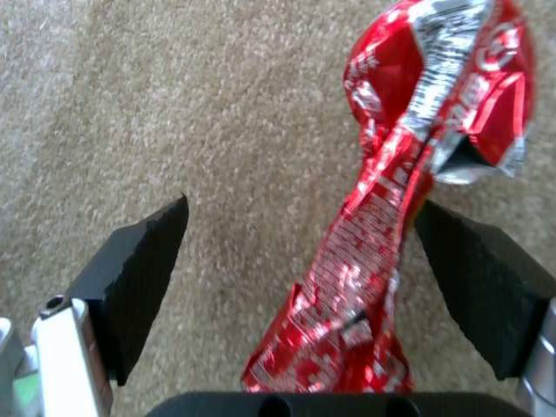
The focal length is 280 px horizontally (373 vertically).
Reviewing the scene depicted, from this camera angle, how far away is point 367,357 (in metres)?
0.092

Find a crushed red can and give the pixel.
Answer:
(382,249)
